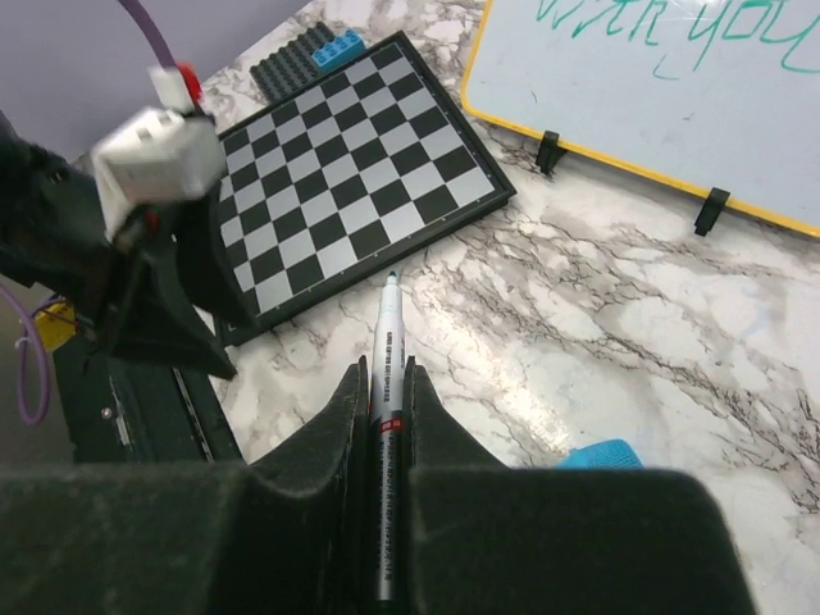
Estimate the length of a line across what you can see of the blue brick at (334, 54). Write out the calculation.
Physical size ≈ 6.3 cm
Edge pixels: (318, 65), (360, 38)
Apparent size = sqrt((360 - 318)^2 + (65 - 38)^2) = 50 px
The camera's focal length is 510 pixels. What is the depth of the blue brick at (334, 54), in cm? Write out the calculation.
Depth = focal length * physical size / apparent size = 510 * 6.3 / 50 = 64.3 cm
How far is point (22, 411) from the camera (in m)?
0.544
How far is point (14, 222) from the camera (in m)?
0.270
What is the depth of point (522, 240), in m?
0.452
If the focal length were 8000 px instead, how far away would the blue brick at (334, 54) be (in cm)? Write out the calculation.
Depth = focal length * physical size / apparent size = 8000 * 6.3 / 50 = 1008.0 cm
